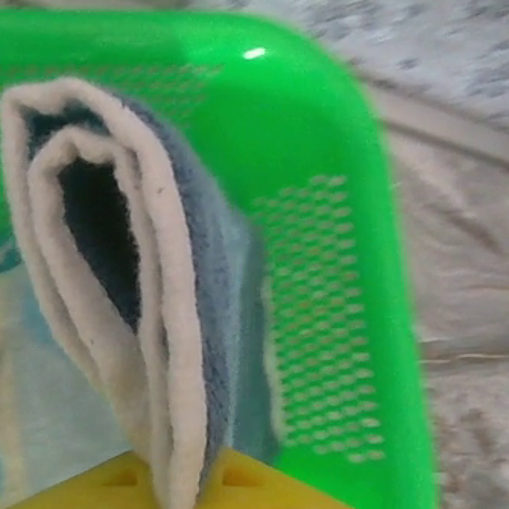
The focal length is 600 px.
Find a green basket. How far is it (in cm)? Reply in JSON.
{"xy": [344, 201], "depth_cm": 26.5}
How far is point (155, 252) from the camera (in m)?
0.071
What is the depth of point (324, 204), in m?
0.274
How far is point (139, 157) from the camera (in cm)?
7.0
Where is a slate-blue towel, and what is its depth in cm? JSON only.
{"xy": [148, 309], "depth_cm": 7.2}
